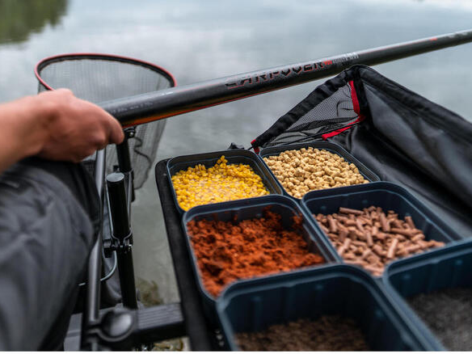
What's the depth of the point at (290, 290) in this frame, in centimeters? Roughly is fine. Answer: Around 29 cm
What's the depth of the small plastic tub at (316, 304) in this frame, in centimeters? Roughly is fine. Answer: Around 30 cm
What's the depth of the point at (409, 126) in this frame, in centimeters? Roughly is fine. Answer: Around 42 cm
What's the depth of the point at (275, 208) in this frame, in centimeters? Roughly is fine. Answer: Around 38 cm
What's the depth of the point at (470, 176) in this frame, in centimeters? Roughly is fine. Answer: Around 36 cm
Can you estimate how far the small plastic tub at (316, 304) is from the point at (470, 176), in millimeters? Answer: Around 176 mm
